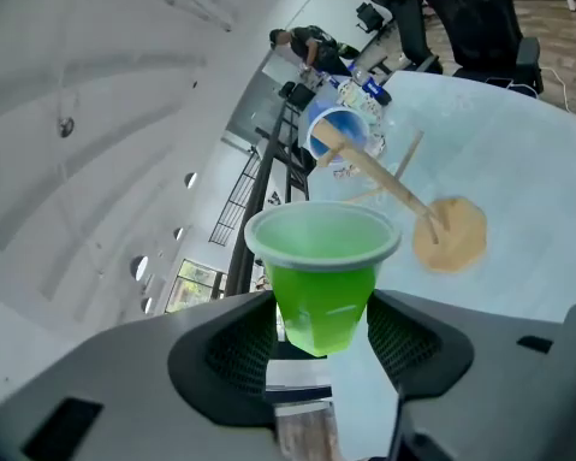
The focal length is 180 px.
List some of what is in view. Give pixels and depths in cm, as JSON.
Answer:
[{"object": "mug tree", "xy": [409, 196], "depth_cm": 21.4}, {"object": "green cup", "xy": [321, 273], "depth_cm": 6.8}]

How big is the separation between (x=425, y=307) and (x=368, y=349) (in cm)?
42.0

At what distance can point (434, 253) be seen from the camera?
0.970ft

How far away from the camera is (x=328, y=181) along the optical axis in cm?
83.2

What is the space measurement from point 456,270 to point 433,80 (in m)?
0.669

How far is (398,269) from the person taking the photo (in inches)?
14.76

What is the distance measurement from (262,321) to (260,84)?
19.448ft

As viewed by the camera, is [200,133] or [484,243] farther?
[200,133]

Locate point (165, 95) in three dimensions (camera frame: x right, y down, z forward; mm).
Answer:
(-2999, -2930, 3210)

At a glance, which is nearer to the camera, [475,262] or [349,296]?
[349,296]

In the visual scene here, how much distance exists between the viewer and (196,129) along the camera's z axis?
4.816m

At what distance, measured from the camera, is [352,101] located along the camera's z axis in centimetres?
57.9

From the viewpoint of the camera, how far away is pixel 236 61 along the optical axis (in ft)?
11.995

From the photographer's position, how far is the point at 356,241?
9.5 cm

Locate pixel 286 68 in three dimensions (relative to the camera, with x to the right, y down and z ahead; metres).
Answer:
(-0.209, -4.434, 3.866)

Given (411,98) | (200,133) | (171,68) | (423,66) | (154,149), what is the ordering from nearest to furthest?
1. (411,98)
2. (423,66)
3. (171,68)
4. (154,149)
5. (200,133)

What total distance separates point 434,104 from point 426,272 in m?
0.524

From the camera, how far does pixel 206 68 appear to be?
12.158ft
